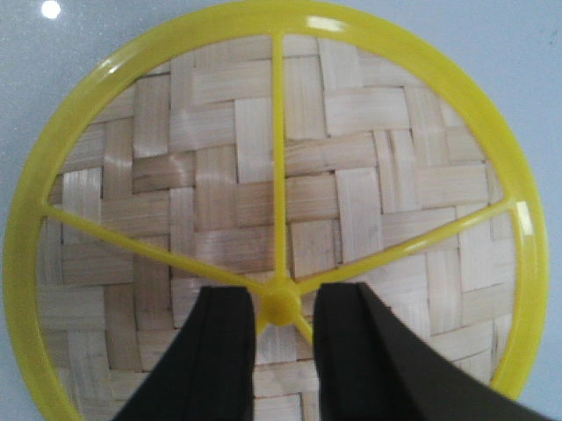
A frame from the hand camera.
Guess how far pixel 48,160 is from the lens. ~6.7 inches
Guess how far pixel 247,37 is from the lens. ~6.6 inches
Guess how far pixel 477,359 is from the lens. ~6.9 inches
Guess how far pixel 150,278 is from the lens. ~6.3 inches
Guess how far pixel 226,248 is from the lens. ~6.1 inches
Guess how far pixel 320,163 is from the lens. ~6.3 inches
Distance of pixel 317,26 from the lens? ~6.7 inches
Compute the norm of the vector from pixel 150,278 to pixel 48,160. ~2.5 inches
